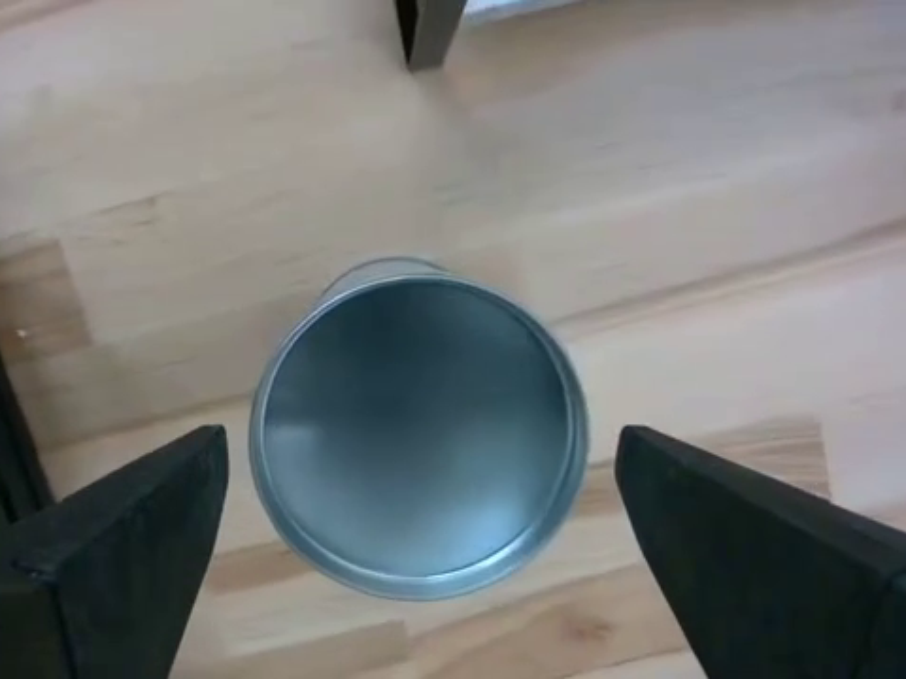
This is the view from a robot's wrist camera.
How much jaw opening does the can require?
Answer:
6.7 cm
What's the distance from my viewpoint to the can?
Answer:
12.7 cm
